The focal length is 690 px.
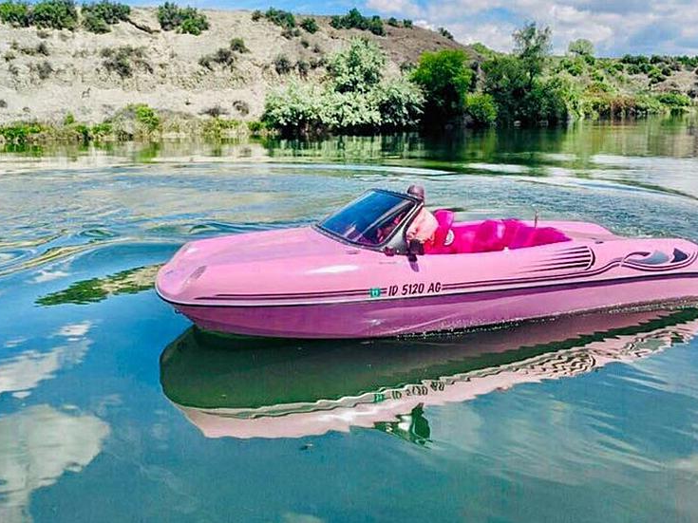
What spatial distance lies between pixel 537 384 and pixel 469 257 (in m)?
1.48

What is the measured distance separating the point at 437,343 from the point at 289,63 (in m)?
57.6

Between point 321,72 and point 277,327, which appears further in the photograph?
point 321,72

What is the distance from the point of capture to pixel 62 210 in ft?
46.4

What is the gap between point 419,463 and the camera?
14.9ft

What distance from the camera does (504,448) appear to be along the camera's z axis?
4.71 m

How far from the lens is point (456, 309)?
6770mm

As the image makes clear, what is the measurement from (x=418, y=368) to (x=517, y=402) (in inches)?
41.3

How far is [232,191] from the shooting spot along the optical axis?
56.4ft

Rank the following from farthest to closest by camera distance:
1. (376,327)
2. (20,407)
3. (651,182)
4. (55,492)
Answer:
(651,182) → (376,327) → (20,407) → (55,492)

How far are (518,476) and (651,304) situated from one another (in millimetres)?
4209

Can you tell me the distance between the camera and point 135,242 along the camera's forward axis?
10.9 metres

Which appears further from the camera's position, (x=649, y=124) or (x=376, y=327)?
(x=649, y=124)

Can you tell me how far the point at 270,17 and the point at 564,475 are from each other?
2810 inches

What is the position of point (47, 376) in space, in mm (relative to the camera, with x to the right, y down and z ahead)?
(-2590, 987, 6033)

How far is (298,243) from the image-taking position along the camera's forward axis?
702 cm

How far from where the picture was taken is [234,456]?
4705 millimetres

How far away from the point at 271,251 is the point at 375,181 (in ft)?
41.6

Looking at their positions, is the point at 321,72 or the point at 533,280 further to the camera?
the point at 321,72

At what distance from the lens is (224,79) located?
2293 inches

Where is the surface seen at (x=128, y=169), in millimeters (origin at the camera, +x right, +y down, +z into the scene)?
(-7027, -2944, 22320)

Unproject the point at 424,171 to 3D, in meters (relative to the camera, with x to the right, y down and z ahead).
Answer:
(2.39, -2.87, 21.80)

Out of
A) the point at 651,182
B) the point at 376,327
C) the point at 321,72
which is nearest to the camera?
the point at 376,327
